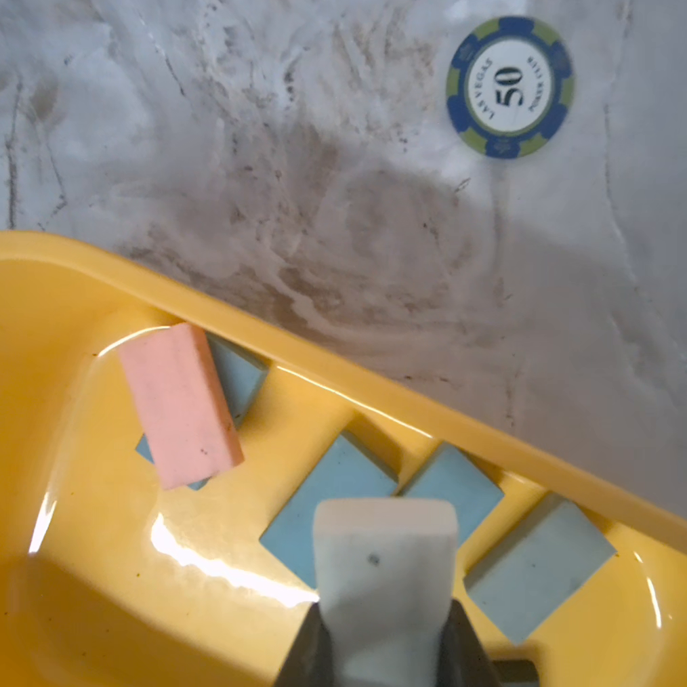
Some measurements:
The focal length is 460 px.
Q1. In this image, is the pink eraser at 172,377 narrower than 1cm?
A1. no

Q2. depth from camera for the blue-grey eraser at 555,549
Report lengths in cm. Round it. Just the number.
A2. 14

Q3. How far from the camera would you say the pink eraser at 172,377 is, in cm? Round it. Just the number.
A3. 14

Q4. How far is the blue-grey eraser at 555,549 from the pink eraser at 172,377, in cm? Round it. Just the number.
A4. 13

